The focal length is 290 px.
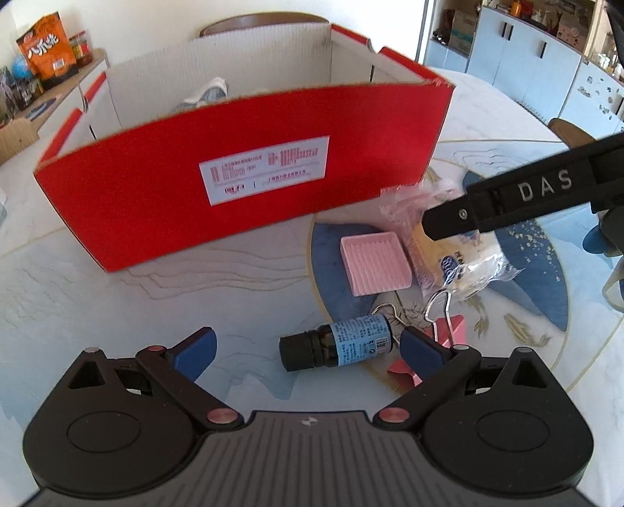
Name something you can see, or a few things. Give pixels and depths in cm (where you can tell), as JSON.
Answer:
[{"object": "blue label", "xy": [343, 345], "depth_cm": 15.0}, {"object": "red cardboard box", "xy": [241, 183], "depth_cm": 18.0}, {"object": "pink ridged tray", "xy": [376, 263], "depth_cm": 20.1}, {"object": "wrapped blueberry pastry", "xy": [464, 261], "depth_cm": 16.2}, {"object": "pink binder clip", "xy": [444, 331]}]

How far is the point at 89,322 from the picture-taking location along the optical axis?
171mm

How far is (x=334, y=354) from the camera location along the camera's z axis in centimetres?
15.1

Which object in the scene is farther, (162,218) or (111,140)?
(162,218)

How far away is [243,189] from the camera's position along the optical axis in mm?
185

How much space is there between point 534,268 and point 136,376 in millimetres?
296

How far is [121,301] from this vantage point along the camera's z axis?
18.5cm

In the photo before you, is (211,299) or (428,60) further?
(428,60)

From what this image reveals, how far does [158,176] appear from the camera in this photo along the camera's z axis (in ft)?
0.489

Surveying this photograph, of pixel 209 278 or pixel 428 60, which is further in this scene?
pixel 428 60

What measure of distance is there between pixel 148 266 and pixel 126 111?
217 mm

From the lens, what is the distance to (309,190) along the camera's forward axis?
210 mm

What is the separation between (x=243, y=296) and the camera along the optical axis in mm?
193

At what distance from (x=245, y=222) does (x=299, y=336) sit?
0.099 metres

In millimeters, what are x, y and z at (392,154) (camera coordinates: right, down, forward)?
(64, -80, 205)

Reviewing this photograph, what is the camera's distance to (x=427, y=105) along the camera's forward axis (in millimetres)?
171

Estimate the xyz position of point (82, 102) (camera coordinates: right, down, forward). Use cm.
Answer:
(-19.8, -13.8, 16.9)

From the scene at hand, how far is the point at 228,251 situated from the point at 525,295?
0.244 m
